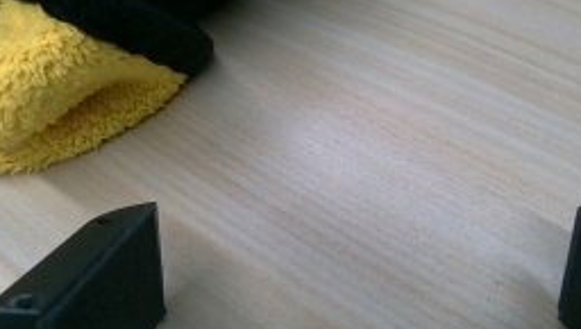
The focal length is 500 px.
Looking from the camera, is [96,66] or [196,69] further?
[196,69]

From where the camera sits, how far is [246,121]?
0.412ft

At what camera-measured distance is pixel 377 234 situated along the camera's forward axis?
0.354ft

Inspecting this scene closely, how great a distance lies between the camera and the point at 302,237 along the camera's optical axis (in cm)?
10.8

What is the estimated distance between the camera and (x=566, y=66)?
13.2 centimetres

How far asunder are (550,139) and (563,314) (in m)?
0.045

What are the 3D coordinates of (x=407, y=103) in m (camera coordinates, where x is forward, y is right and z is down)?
(0.128, 0.030, -0.016)

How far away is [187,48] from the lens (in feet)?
0.410

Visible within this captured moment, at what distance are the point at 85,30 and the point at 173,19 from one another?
2.1 centimetres

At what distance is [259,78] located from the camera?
13.3 cm

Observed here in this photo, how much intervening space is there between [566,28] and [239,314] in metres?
0.120

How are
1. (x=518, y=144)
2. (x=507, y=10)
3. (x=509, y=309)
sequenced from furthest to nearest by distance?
(x=507, y=10), (x=518, y=144), (x=509, y=309)

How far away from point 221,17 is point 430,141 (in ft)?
0.231

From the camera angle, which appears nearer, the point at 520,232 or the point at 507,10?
the point at 520,232

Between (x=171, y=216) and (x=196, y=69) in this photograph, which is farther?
(x=196, y=69)

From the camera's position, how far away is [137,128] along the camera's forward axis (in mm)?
127

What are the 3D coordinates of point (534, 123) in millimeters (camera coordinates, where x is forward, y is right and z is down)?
(123, 62, -10)

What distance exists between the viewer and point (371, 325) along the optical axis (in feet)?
0.318

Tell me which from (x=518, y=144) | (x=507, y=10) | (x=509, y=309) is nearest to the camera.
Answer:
(x=509, y=309)

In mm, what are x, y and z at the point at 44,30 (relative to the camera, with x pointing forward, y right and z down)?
(105, -50, -27)

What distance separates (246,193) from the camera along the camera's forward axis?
114 mm

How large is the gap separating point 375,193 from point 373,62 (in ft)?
0.134

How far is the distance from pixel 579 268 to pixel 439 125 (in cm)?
5.3
